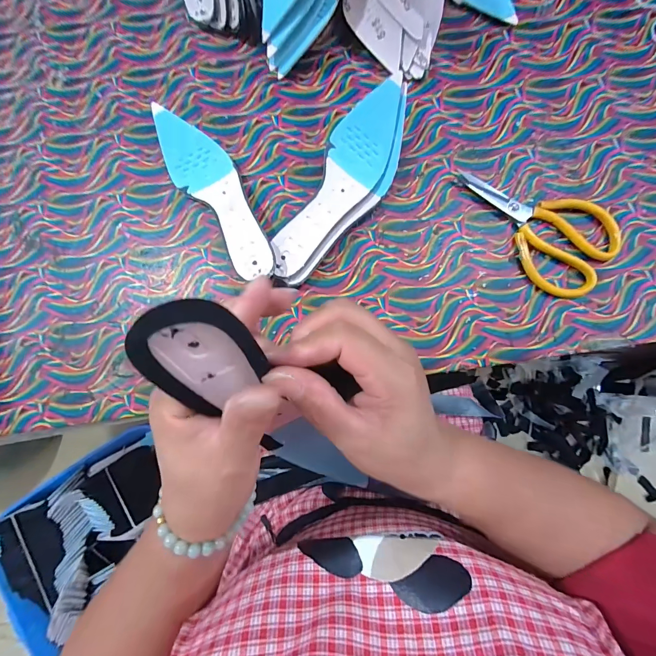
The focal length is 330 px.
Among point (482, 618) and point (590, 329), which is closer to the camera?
point (482, 618)

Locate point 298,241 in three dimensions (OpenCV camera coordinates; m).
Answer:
(-0.034, -0.097, 0.366)

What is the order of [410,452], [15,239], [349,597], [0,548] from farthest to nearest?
[0,548], [15,239], [349,597], [410,452]

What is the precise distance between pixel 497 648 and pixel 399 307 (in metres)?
0.28

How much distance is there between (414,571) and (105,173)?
522 millimetres

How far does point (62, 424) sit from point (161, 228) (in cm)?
25.3

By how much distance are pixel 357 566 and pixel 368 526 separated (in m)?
0.09

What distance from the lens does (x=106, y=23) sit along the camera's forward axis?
1.427ft

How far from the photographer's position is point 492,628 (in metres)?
0.18

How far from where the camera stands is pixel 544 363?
1013 mm

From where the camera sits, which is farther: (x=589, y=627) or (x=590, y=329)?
(x=590, y=329)

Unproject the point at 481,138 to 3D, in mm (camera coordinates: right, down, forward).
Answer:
(186, -231, 396)

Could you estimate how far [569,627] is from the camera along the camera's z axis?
0.18 meters

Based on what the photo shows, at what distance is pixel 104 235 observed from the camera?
396 millimetres

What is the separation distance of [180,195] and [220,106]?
0.427 ft

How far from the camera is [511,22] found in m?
0.41

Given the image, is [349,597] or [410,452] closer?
[410,452]

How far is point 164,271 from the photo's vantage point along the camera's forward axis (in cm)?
38.9

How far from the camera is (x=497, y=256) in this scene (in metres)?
0.38

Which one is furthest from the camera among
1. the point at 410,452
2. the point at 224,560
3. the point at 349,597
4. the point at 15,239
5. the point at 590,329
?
the point at 15,239

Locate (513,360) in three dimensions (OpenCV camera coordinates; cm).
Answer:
(20.7, 3.6, 36.4)

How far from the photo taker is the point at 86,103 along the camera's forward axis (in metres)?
0.42

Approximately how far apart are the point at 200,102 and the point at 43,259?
10.79 inches
